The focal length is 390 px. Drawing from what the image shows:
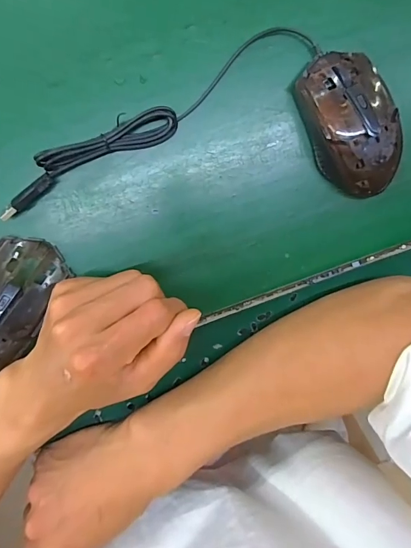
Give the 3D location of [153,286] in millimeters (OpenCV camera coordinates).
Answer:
(-33, 6, 246)

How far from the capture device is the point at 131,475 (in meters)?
0.296

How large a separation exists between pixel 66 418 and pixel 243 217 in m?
0.193

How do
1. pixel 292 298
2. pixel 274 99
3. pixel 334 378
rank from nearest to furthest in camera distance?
pixel 334 378 → pixel 274 99 → pixel 292 298

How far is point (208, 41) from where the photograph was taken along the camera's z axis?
276 millimetres

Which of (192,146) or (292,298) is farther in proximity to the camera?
(292,298)

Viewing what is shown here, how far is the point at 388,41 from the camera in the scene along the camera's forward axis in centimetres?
29.5

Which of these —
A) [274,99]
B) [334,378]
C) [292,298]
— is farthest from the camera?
[292,298]

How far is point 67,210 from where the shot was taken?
0.295m

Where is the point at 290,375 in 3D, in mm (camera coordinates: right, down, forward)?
(57, 66, 272)

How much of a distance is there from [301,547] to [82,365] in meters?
0.193

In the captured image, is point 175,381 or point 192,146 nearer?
point 192,146

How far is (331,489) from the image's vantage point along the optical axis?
29.2cm

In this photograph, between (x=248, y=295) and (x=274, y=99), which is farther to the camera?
(x=248, y=295)

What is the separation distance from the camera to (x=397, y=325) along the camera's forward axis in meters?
0.257

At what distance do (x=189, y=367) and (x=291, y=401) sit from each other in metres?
0.090

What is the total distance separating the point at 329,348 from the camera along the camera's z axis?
10.44 inches

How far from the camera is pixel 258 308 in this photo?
1.070ft

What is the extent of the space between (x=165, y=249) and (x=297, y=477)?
0.682 ft

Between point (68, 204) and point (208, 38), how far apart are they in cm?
16.7

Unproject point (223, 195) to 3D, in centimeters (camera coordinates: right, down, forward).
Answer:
(1.5, -6.5, 30.2)

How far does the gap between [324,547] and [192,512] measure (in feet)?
0.407

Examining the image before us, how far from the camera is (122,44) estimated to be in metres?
0.269
